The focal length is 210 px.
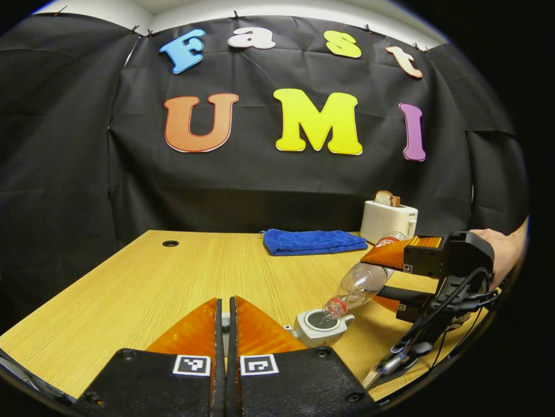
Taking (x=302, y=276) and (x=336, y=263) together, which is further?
(x=336, y=263)

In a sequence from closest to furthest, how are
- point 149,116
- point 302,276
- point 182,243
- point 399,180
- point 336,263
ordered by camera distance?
point 302,276, point 336,263, point 182,243, point 149,116, point 399,180

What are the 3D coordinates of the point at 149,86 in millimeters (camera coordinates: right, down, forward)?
(-515, -628, 627)

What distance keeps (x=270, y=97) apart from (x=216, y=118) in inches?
9.29

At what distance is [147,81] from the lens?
0.62 meters

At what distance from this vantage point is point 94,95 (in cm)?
45.9

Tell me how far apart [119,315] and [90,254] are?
0.56 m

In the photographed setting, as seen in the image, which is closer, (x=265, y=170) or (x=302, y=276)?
(x=302, y=276)

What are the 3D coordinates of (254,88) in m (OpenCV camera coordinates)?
(-0.060, -0.547, 0.702)

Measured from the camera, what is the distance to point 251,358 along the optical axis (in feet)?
0.21

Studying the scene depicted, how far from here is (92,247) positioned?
534 millimetres

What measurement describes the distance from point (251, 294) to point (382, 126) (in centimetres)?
85.3

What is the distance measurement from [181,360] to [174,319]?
25.1 cm

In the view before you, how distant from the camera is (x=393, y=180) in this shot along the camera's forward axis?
2.537ft

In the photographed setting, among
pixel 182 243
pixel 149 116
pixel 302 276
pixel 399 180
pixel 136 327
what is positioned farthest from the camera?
pixel 399 180

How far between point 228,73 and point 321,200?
2.327 feet

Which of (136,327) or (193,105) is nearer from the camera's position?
(136,327)

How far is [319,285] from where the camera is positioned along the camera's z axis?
0.41 m

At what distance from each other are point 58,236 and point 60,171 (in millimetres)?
261

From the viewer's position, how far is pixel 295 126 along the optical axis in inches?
28.45

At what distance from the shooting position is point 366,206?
0.71m

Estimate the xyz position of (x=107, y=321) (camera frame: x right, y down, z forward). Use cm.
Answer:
(-23.6, 19.5, 17.9)

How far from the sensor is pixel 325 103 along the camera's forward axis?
71.1 centimetres
